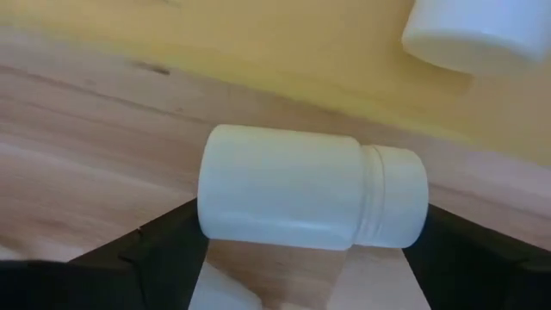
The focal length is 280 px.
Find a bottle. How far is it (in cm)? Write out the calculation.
Position in the image: (305, 189)
Edge pixels: (199, 179), (427, 201)
Apparent size = √((427 − 199)² + (201 − 179)²) = 229 px
True size ≈ 6.9 cm
Depth = focal length × true size ÷ apparent size = 280 × 6.9 ÷ 229 = 8.4 cm
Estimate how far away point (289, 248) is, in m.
0.134
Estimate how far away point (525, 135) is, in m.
0.120
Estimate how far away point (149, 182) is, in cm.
12.8
